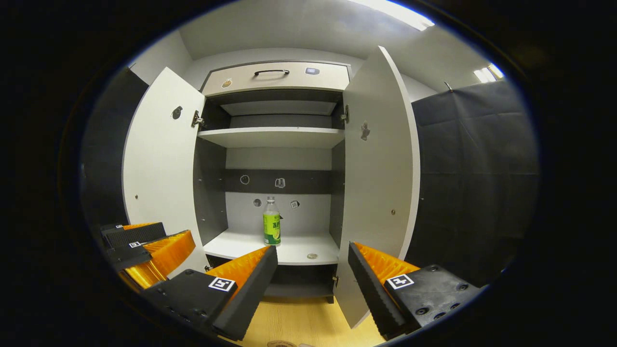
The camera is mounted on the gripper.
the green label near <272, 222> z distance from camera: 50.5 centimetres.
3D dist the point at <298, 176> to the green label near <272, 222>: 25.0 centimetres.
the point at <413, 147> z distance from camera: 16.2 centimetres.
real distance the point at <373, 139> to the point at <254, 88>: 39.1 centimetres.
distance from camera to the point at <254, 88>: 38.6 centimetres.
